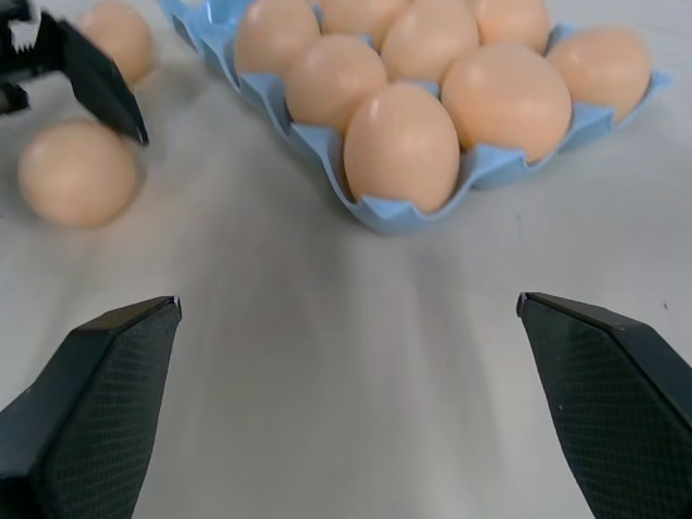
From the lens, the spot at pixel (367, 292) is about 175 millimetres away.
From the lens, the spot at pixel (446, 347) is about 158 millimetres away.
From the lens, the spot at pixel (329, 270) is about 184 millimetres away.
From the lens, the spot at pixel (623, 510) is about 70 millimetres away.
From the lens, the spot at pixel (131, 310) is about 84 millimetres away.
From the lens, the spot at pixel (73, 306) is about 179 millimetres away.
